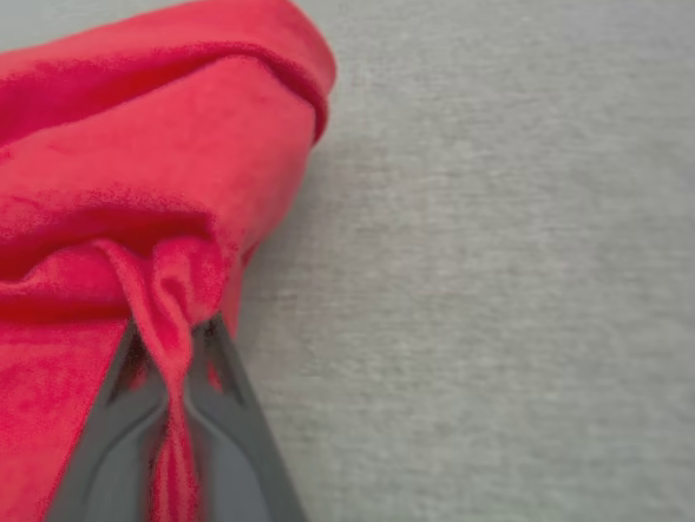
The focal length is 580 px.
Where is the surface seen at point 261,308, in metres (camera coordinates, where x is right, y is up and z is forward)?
(-0.018, -0.010, 0.122)

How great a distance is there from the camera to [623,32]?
18.8 cm

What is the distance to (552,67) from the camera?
17.6 centimetres

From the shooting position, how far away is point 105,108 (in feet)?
0.375

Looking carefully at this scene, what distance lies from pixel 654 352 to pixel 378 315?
4.6cm

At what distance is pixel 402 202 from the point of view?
0.142 m

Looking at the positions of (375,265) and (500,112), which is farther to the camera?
(500,112)

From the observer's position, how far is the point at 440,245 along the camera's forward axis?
132 millimetres

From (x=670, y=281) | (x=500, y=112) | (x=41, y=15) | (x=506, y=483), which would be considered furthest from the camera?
(x=41, y=15)

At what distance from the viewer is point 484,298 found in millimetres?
123

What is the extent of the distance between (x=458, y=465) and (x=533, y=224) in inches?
2.26

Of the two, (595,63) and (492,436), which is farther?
(595,63)

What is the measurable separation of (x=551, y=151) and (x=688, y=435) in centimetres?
7.1

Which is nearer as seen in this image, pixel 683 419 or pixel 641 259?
pixel 683 419

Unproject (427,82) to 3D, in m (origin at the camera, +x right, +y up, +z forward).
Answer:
(0.021, 0.051, 0.176)

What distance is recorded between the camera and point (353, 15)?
8.29 inches

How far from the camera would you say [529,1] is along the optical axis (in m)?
0.206

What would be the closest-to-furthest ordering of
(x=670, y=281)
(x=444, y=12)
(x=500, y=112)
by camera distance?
(x=670, y=281) < (x=500, y=112) < (x=444, y=12)

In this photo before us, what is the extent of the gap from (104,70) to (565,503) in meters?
0.112

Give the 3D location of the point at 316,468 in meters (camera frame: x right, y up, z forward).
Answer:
(-0.005, -0.036, 0.100)

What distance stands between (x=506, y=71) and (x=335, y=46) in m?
0.053

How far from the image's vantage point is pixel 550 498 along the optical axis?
0.321 ft

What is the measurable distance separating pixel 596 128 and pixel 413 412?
8.9 cm
